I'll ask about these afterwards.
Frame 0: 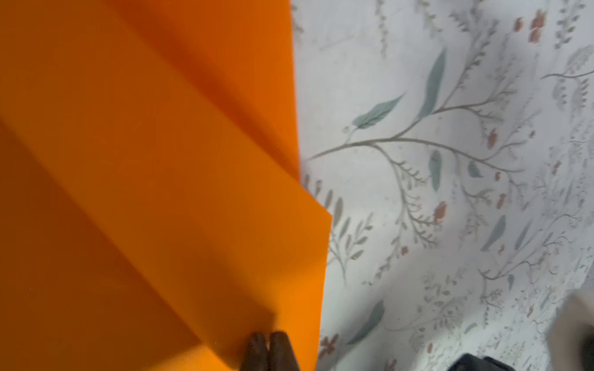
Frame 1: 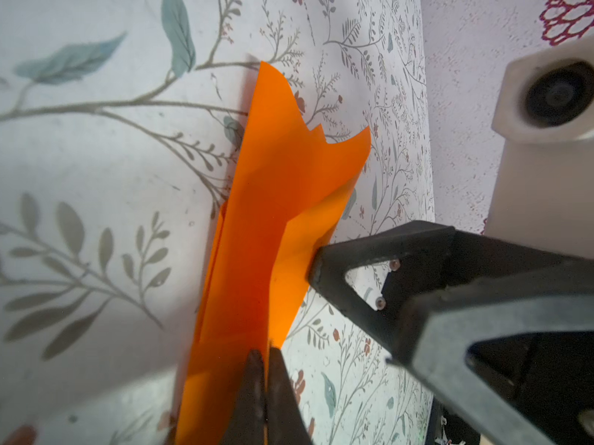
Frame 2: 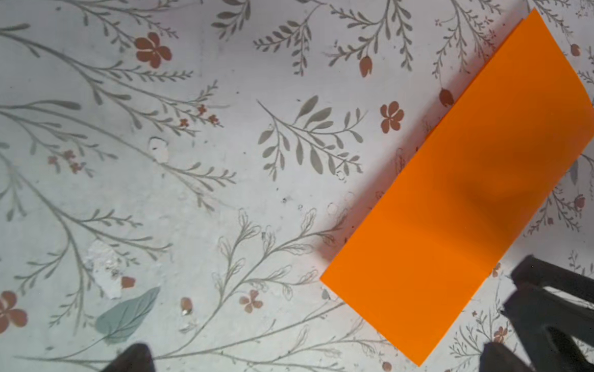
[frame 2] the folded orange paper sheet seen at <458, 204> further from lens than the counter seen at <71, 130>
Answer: Yes.
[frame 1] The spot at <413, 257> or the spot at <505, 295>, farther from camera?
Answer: The spot at <413, 257>.
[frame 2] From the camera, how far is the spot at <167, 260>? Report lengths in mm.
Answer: Approximately 177 mm.
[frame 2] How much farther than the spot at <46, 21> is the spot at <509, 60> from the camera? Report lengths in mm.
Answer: Approximately 55 mm.
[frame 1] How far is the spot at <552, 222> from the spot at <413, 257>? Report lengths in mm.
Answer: Approximately 54 mm.
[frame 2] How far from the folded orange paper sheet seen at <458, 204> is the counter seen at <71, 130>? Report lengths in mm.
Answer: Approximately 209 mm.
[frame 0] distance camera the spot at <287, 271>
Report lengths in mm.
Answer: Approximately 101 mm.
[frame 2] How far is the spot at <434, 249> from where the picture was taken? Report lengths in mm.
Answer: Approximately 208 mm.
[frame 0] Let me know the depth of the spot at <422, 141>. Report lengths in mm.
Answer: Approximately 138 mm.
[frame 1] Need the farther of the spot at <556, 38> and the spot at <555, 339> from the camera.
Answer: The spot at <556, 38>.
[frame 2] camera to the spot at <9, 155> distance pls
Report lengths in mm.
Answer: Approximately 152 mm.
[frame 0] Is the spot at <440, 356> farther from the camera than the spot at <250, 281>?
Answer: Yes.
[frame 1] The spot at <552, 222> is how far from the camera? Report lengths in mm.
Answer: Approximately 121 mm.
